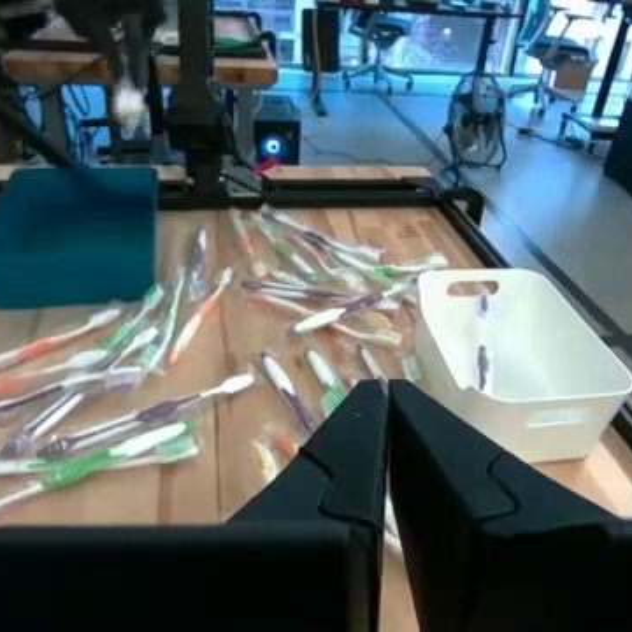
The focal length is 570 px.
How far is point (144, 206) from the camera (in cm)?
81.0
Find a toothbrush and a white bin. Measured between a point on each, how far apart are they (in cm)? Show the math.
Toothbrush: at (39, 348), depth ≈ 54.7 cm
White bin: at (550, 418), depth ≈ 44.3 cm
Gap in the image plane ≈ 45.5 cm
Depth gap = 54.7 - 44.3 = 10.4 cm
Straight-line distance = sqrt(gap in the image plane^2 + depth gap^2) = sqrt(45.5^2 + 10.4^2) = 46.7 cm
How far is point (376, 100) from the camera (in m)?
4.544
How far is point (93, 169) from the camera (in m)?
0.773
